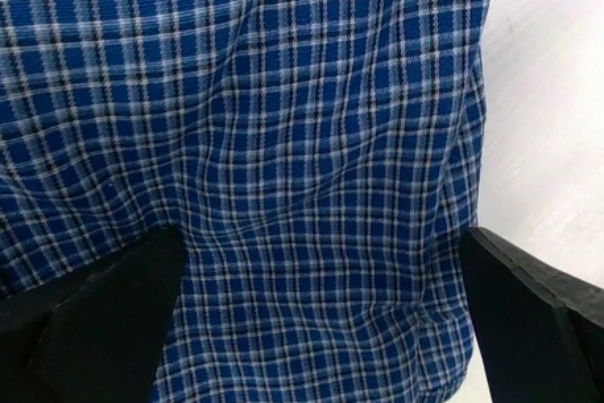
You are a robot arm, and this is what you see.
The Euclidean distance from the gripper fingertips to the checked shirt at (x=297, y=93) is 1.7in.
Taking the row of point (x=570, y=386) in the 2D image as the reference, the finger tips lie above it.
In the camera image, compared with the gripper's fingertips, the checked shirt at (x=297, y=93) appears higher.
